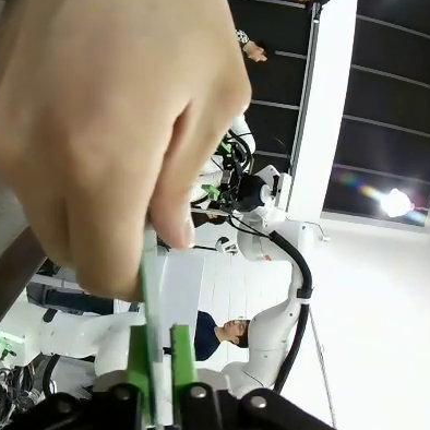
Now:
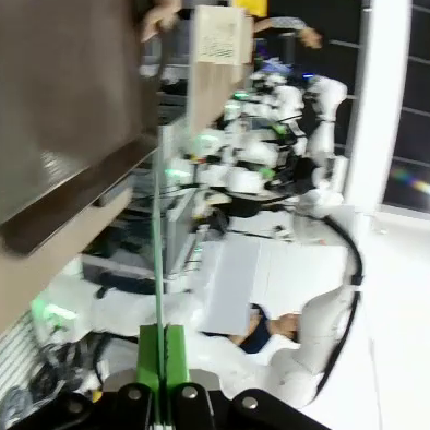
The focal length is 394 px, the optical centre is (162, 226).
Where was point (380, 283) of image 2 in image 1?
[327, 288]
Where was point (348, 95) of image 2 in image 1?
[294, 106]
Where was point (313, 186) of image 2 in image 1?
[260, 203]
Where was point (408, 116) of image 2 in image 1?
[352, 124]
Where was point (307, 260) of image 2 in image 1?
[253, 269]
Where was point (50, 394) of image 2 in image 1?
[3, 419]
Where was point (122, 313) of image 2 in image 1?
[70, 336]
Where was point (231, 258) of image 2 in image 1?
[177, 268]
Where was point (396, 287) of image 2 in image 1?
[344, 292]
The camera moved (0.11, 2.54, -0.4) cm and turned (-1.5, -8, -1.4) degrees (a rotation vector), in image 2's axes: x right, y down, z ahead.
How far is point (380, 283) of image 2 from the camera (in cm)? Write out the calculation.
In image 1: (327, 288)
Lens distortion: too large to triangulate
Estimated depth ≈ 429.9 cm
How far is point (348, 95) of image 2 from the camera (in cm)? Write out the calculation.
In image 1: (294, 106)
Lens distortion: too large to triangulate
Estimated depth ≈ 531.1 cm
